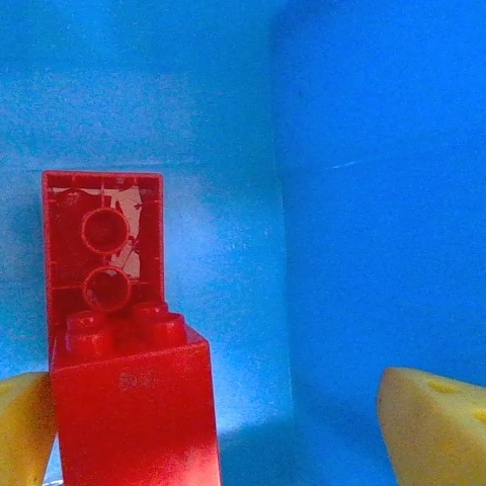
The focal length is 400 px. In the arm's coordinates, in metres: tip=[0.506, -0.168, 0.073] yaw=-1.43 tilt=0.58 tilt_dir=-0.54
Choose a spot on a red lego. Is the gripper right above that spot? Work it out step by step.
Red lego: at (131, 369)
Spot straight below the gripper: (219, 393)
Error right in the image ~ -0.022 m
Error up in the image ~ 0.010 m
Image right, in the arm's axes = (cos(yaw), sin(yaw)) = (cos(-1.43), sin(-1.43)) = (0.140, -0.990)
Image up, in the arm's axes = (-sin(yaw), cos(yaw)) = (0.990, 0.140)
Move = error right * image right + error up * image up = -0.022 * (0.140, -0.990) + 0.010 * (0.990, 0.140) = (0.007, 0.023) m
Target = tip + move = (0.506, -0.168) + (0.007, 0.023) = (0.513, -0.145) m
Distance to move = sqrt(0.007**2 + 0.023**2) = 0.024 m
Lined up (within 0.02 m)? 0.024 >= 0.02, so no
